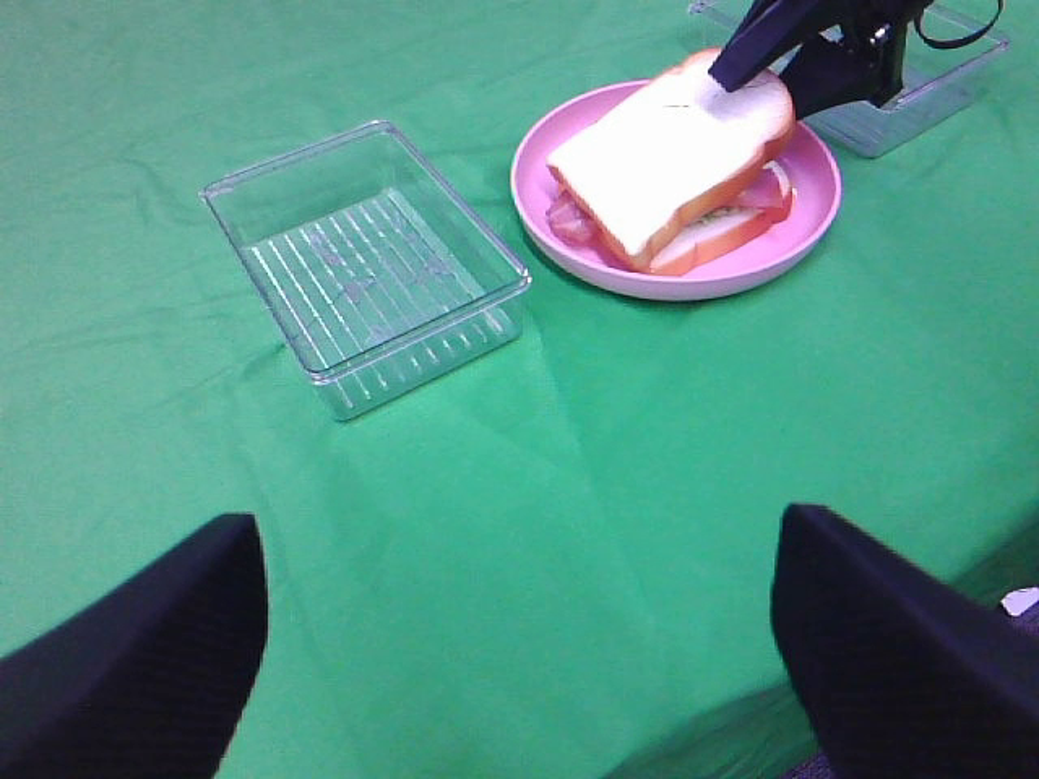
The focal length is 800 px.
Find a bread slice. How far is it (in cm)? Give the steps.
Position in the image: (684, 145)
Endpoints: (593, 217), (767, 71)
Size in pixels = √((767 - 593)² + (217 - 71)²) = 227 px
Physical size ≈ 13.3 cm
Depth = focal length · physical size / size in pixels = 800 · 13.3 / 227 = 46.9 cm
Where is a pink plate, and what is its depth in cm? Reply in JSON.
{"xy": [770, 255], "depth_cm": 50.3}
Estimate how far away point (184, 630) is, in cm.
9.4
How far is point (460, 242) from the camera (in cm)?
51.4
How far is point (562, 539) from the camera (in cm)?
39.1
